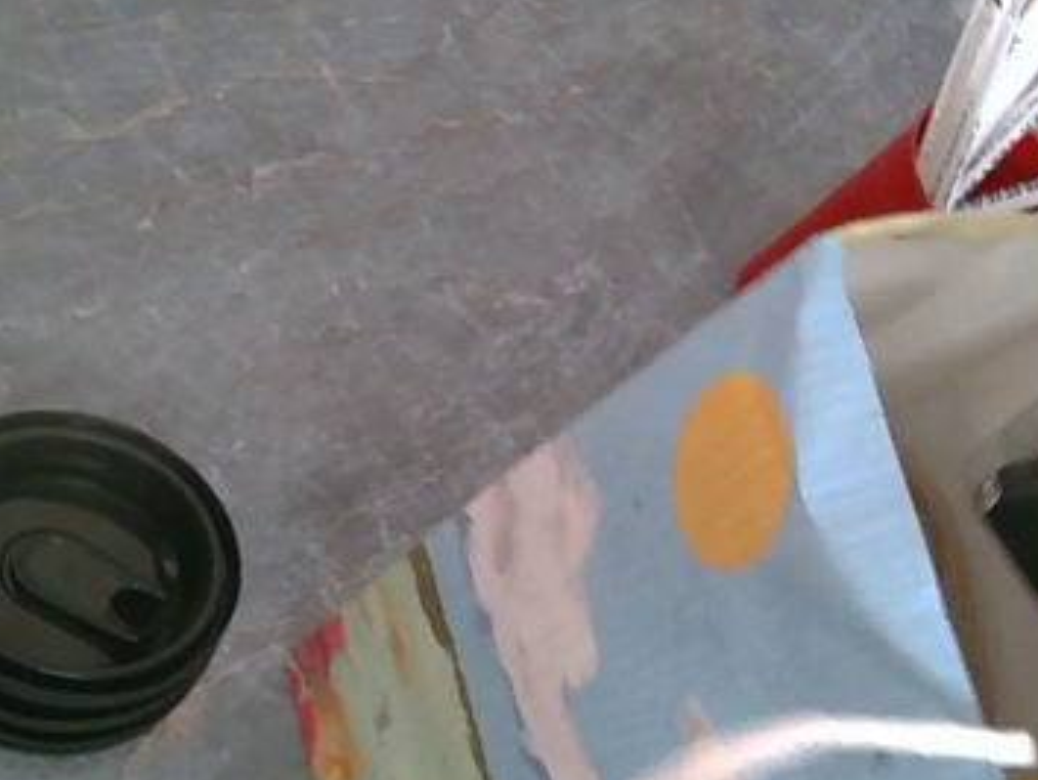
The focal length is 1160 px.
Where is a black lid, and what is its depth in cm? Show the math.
Position in the image: (65, 558)
Opposite edges: (67, 414), (67, 752)
Apparent span = 752 - 414 = 338 px
Real span ~ 9.5 cm
Depth = focal length * real span / apparent span = 1160 * 9.5 / 338 = 32.6 cm
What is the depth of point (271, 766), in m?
0.374
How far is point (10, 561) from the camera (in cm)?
31.6
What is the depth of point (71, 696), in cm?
29.1
